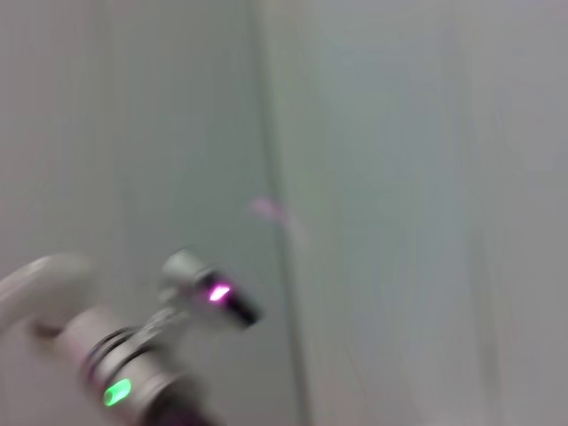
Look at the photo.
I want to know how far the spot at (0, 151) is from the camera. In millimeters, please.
1168 mm

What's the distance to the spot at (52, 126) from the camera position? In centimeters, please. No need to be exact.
119 cm

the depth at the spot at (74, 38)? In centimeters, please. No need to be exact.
118 cm

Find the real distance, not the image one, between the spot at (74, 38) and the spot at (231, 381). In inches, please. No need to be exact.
34 in

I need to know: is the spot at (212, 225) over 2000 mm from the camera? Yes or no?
no

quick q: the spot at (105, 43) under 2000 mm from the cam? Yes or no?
yes

